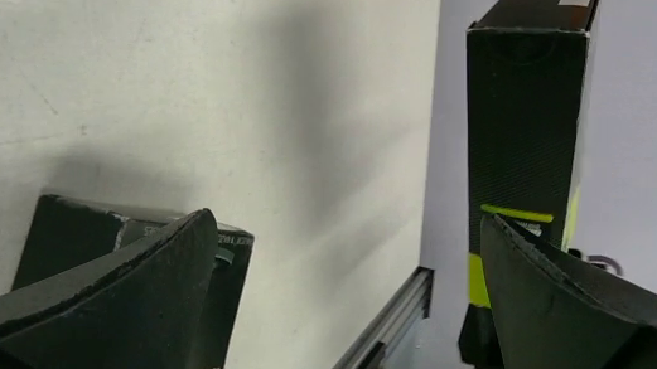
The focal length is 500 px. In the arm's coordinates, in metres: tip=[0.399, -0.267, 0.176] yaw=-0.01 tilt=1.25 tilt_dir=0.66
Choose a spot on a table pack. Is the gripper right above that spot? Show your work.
Table pack: pixel (92, 227)
Going straight down, the gripper lands at: (21, 163)
Offset right in the image ≈ 0.001 m
Offset up in the image ≈ -0.023 m
Image right, in the arm's axes = (cos(yaw), sin(yaw)) = (cos(-0.01), sin(-0.01)) = (1.000, -0.010)
Image up, in the arm's axes = (-sin(yaw), cos(yaw)) = (0.010, 1.000)
Move = offset right × image right + offset up × image up = 0.001 × (1.000, -0.010) + (-0.023) × (0.010, 1.000) = (0.001, -0.023) m
New position = tip + move = (0.399, -0.267) + (0.001, -0.023) = (0.400, -0.290) m
Distance to move = √(0.001² + (-0.023)²) = 0.023 m
Lined up (within 0.02 m)? 0.023 ≥ 0.02, so no
